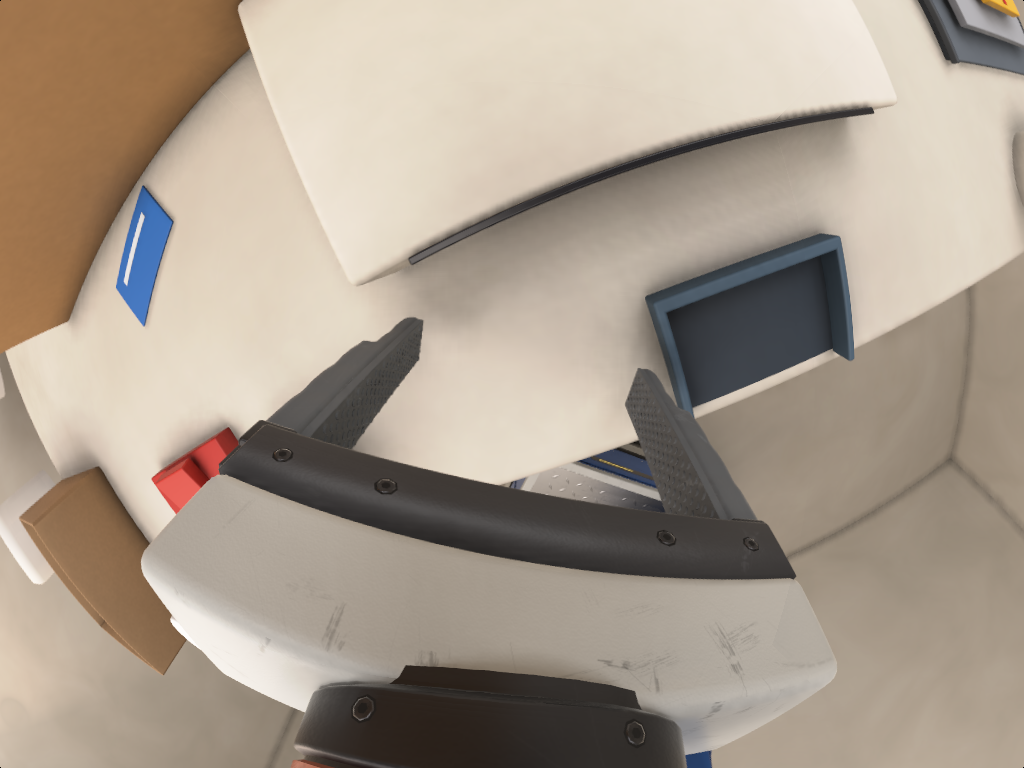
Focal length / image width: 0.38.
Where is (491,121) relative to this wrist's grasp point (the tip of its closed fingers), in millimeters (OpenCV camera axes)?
(-17, -98, -72)

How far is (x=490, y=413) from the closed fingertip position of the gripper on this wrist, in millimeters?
59

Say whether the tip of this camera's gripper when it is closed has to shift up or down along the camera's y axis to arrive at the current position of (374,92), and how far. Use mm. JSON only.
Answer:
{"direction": "up", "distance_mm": 120}

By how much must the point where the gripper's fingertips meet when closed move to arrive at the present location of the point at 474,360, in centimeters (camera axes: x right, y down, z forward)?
(-3.2, -0.3, 3.1)

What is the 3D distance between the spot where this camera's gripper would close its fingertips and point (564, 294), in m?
0.05

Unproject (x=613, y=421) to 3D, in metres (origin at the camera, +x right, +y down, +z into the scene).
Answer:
(0.067, 0.025, 0.247)

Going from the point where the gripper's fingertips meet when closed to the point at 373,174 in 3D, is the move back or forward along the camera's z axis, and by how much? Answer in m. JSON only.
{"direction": "back", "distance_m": 0.060}

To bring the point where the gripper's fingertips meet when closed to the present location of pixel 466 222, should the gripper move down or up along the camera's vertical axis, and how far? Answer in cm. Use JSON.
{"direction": "up", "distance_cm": 5.8}

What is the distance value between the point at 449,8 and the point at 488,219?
0.11m

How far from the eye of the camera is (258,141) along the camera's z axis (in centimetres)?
18.7

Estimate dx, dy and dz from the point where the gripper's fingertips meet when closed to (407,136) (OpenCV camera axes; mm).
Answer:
(-54, -97, -68)

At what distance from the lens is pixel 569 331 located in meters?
0.23

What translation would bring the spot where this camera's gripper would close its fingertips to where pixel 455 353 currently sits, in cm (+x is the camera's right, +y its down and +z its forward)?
(-4.4, -0.8, 3.0)

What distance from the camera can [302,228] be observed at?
21.2 cm

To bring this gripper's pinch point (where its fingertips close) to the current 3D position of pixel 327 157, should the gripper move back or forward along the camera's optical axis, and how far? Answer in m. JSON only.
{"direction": "back", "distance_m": 0.063}

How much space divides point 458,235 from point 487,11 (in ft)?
0.36

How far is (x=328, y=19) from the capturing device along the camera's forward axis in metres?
0.11

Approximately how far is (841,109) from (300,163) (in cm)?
27.5

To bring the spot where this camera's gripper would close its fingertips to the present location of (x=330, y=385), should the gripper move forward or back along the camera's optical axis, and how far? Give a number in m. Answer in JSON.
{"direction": "back", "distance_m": 0.089}

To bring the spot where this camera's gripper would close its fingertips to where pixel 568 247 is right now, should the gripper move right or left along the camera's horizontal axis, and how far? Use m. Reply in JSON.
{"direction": "right", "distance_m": 0.023}
